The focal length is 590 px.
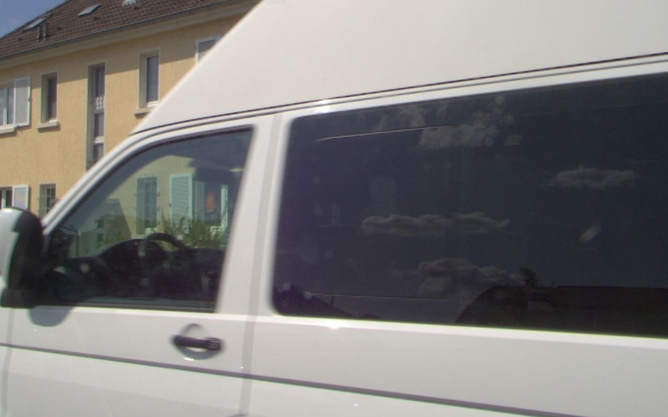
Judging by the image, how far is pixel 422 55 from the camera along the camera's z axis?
5.40 feet

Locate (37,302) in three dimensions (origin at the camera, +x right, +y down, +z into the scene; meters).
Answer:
(-1.12, 0.34, 2.12)

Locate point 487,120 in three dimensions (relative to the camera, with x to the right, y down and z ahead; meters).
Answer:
(0.40, -0.22, 1.63)

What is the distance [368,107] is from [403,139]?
0.42ft

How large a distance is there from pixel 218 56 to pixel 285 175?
54 centimetres

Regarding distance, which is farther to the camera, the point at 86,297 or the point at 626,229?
the point at 86,297

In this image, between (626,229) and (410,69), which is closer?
(626,229)

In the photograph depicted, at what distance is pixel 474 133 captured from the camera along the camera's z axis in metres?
1.62

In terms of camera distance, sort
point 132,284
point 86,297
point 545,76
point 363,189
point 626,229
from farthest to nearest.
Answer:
1. point 132,284
2. point 86,297
3. point 363,189
4. point 545,76
5. point 626,229

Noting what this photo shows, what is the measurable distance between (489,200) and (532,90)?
266 mm

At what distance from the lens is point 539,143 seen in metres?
1.58

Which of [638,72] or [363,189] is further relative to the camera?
[363,189]

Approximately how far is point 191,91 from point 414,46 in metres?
0.82

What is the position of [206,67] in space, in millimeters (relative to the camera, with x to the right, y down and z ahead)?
(-454, -481, 2076)

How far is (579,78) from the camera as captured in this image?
1.57 m

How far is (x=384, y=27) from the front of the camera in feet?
6.00

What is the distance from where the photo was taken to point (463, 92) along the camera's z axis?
1.53m

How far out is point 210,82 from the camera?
204 centimetres

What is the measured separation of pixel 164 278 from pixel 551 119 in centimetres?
143

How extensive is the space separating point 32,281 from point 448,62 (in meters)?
1.63

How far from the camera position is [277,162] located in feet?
6.06

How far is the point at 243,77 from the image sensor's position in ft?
6.49

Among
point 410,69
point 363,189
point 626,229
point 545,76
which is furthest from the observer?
point 363,189
